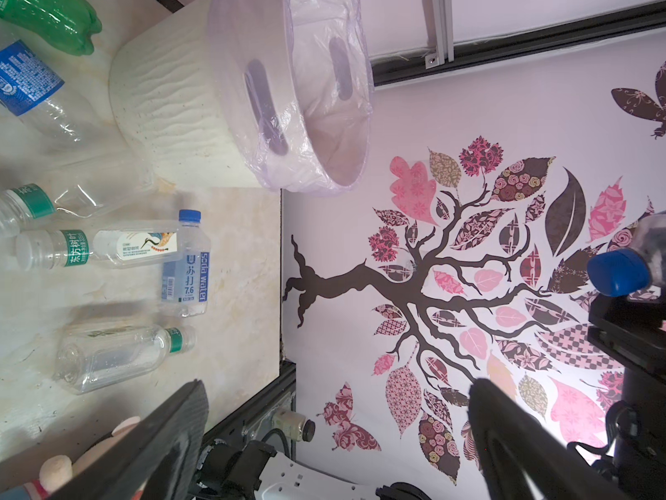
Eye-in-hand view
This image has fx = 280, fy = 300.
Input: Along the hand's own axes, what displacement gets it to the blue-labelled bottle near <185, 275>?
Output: Using the gripper's own axes, the move from the fingertips to the blue-labelled bottle near <185, 275> is 23.0 cm to the left, 15.6 cm down and 30.7 cm forward.
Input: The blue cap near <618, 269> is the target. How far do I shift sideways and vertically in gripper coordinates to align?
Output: The in-plane displacement from the gripper axis to the blue cap near <618, 269> amounts to 23.3 cm to the right and 3.6 cm down.
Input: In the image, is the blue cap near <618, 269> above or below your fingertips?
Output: The blue cap near <618, 269> appears above the fingertips in the image.
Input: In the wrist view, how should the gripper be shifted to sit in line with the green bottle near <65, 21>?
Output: Move 28.7 cm to the left and 14.8 cm up.
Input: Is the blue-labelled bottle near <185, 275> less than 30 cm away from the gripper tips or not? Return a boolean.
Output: false
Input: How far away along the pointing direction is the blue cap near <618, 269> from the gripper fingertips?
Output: Around 12.7 cm to go.
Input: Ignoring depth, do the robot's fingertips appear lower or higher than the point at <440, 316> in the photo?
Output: The robot's fingertips are lower in the photo.
